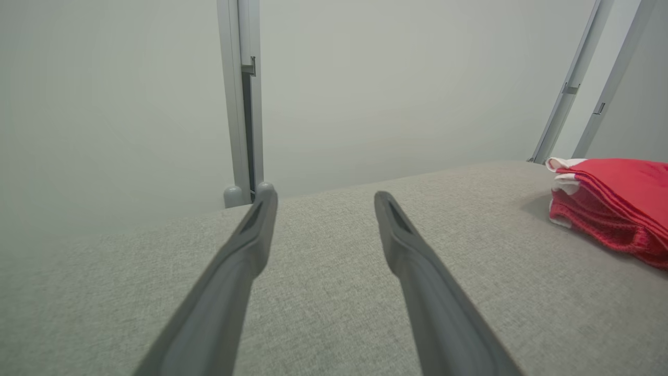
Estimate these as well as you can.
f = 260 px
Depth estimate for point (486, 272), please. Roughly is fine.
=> 20 centimetres.
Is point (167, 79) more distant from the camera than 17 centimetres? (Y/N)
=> Y.
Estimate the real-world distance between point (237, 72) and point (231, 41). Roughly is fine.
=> 5 centimetres.
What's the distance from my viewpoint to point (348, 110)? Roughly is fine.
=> 60 centimetres.
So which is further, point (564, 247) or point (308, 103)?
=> Point (308, 103).
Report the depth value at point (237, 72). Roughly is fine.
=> 47 centimetres.
